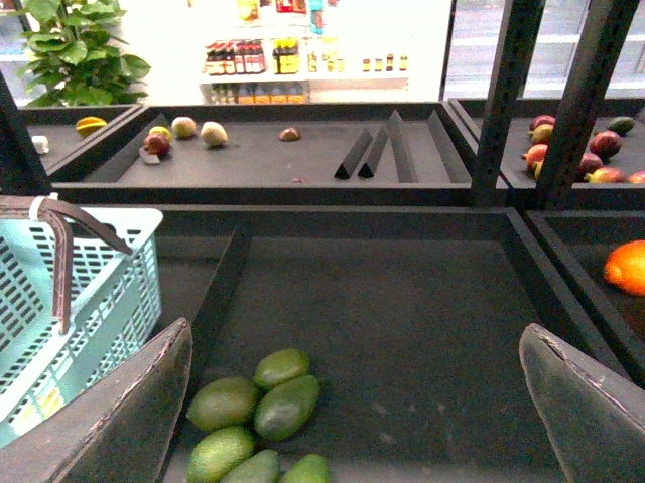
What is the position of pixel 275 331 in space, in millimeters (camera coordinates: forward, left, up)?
(657, 77, -139)

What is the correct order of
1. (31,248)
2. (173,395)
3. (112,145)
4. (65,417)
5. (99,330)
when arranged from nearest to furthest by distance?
(65,417) < (173,395) < (99,330) < (31,248) < (112,145)

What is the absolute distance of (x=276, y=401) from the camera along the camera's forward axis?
0.50 metres

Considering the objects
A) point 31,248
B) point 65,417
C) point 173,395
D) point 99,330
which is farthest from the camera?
point 31,248

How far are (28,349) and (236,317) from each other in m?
0.31

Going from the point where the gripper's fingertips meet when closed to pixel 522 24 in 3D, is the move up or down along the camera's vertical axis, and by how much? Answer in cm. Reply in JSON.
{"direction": "up", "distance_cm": 39.3}

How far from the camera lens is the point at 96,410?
68mm

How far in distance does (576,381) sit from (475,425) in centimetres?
50.2

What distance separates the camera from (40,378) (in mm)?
392

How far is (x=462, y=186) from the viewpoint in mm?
918

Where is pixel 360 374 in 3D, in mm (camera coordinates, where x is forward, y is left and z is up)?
(582, -55, -187)

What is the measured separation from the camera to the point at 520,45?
0.68 m

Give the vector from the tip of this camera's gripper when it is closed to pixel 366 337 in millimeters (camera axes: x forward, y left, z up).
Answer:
(543, -62, -124)

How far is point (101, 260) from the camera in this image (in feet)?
1.97

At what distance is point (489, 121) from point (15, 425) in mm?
820

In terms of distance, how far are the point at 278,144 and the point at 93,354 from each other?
3.432 ft

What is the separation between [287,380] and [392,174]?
2.494ft

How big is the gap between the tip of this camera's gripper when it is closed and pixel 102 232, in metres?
0.43

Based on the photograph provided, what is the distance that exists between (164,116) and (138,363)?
172.6cm

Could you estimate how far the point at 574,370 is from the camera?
0.08m

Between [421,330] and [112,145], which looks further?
[112,145]

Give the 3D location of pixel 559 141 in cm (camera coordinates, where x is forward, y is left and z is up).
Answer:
(78.4, -46.7, 20.8)

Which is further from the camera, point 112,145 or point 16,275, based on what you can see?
point 112,145

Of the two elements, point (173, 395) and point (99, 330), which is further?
point (99, 330)

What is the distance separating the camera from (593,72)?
0.69 meters

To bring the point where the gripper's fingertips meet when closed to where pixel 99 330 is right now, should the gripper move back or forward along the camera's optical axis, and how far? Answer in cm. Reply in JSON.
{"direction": "forward", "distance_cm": 37.1}

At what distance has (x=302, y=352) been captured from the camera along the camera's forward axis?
1.926ft
